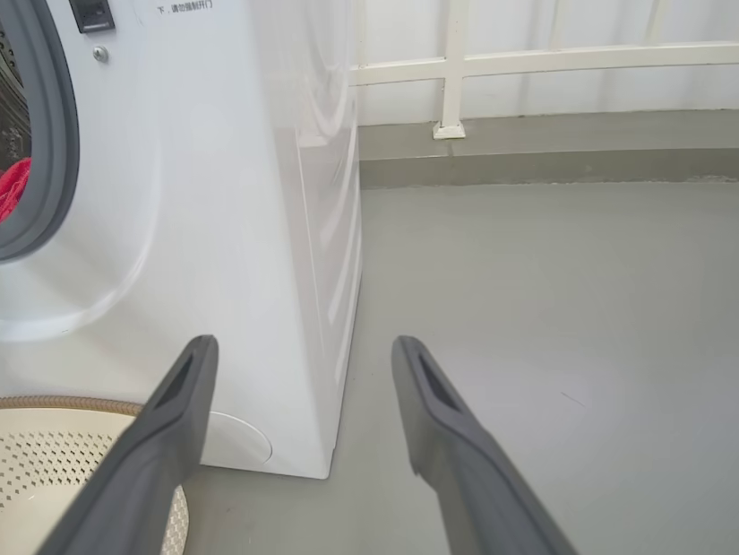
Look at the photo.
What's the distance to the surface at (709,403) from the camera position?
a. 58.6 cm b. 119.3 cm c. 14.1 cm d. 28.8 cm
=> a
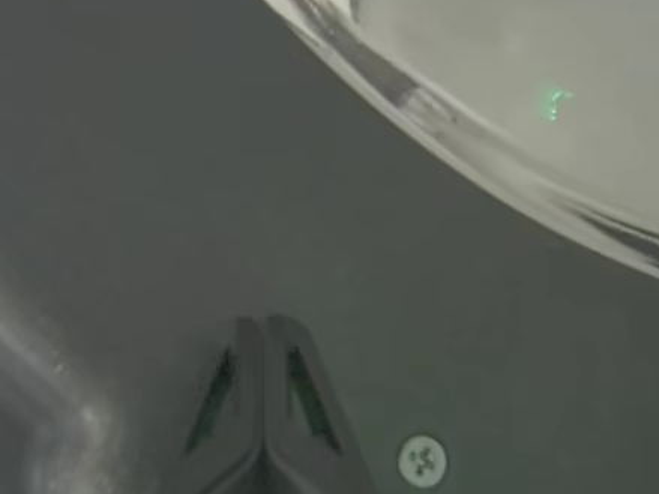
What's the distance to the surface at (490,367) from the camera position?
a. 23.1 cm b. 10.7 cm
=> b
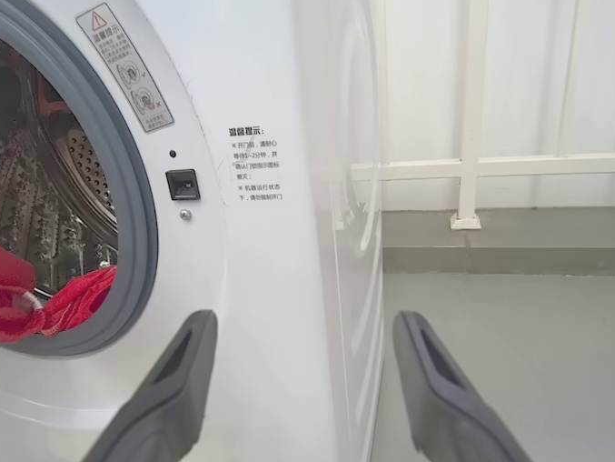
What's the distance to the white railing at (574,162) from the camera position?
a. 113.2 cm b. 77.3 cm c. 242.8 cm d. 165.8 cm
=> a
